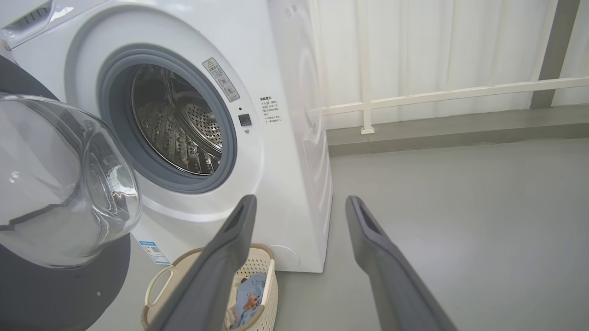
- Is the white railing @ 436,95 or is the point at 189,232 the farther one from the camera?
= white railing @ 436,95
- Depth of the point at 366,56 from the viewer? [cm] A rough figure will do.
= 112
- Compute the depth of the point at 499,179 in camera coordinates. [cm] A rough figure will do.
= 83
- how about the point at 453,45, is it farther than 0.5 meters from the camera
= Yes
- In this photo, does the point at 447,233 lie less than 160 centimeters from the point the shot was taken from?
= Yes
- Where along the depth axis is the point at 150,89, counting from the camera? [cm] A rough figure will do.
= 68
